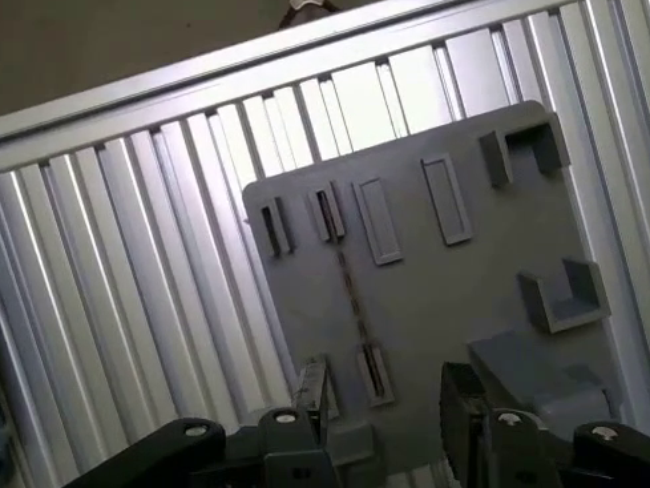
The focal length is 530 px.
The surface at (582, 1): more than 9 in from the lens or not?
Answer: yes
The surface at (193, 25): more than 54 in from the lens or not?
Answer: no
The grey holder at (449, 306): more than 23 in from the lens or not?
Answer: no
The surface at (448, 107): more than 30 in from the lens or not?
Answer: no
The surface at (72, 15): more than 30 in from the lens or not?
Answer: yes
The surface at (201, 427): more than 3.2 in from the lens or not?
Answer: yes
